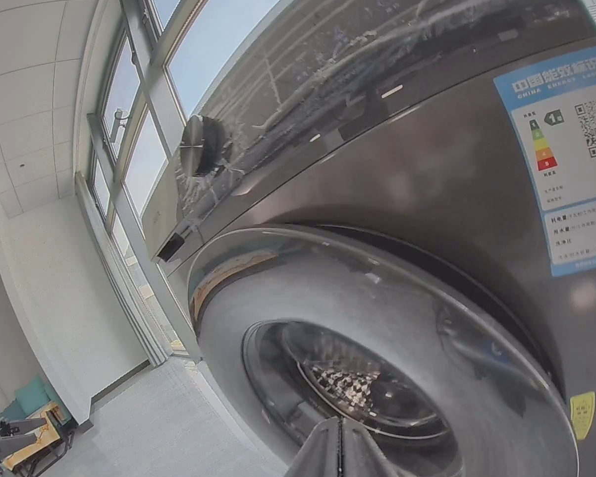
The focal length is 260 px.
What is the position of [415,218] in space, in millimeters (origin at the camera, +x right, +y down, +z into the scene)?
(68, -13, 143)

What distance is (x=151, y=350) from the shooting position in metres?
2.869

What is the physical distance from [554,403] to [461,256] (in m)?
0.129

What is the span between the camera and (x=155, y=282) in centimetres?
229.1

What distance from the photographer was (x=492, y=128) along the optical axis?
10.3 cm

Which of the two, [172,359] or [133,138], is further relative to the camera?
[172,359]

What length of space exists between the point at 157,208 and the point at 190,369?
95.01 inches

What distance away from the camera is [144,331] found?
9.511 feet

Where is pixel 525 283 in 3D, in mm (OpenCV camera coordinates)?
(126, 20, 108)

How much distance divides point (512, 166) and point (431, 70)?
6.3 centimetres

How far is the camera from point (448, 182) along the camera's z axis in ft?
0.411

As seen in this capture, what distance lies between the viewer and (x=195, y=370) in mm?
2130

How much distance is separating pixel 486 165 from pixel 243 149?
0.552ft

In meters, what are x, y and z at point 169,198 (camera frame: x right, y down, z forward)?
(-0.167, -0.056, 0.327)

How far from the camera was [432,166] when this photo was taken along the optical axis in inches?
5.06

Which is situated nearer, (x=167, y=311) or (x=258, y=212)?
(x=258, y=212)

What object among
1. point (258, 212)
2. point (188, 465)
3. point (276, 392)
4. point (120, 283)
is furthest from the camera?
point (120, 283)

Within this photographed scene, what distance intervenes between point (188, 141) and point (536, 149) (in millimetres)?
274

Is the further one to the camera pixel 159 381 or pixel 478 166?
pixel 159 381

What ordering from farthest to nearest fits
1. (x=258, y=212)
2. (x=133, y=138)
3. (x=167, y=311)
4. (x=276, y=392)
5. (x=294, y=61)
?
1. (x=167, y=311)
2. (x=133, y=138)
3. (x=276, y=392)
4. (x=258, y=212)
5. (x=294, y=61)

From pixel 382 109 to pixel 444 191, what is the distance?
0.057 metres

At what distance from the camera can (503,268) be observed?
0.116 metres

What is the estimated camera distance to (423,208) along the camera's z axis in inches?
5.44
